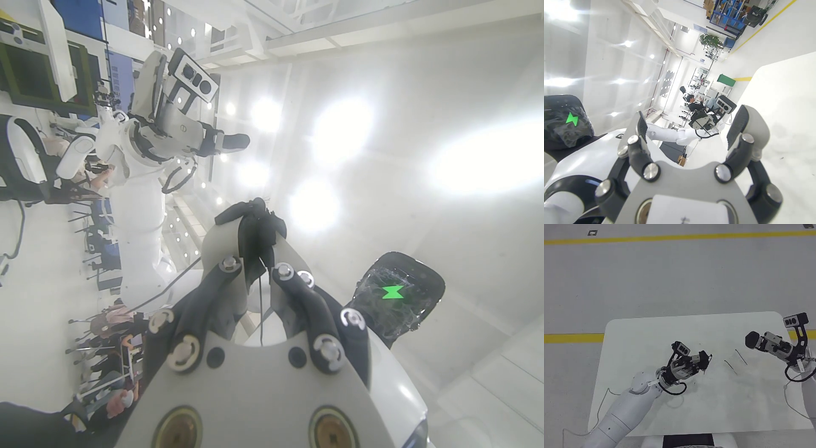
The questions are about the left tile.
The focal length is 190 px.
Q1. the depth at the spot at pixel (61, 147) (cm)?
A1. 198

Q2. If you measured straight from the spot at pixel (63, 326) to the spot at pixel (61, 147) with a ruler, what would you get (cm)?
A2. 252

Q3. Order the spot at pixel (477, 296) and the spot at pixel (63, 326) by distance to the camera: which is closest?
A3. spot at pixel (63, 326)

